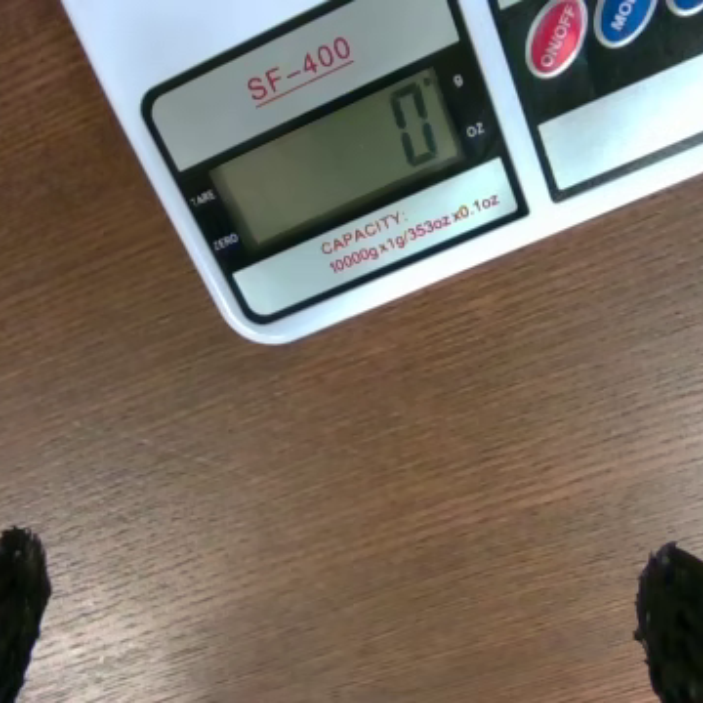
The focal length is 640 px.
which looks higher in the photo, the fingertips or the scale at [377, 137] the scale at [377, 137]
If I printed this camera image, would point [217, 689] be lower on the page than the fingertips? yes
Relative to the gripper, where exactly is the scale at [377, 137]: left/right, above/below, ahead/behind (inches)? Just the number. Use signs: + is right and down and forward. [0.2, -2.1, 2.8]
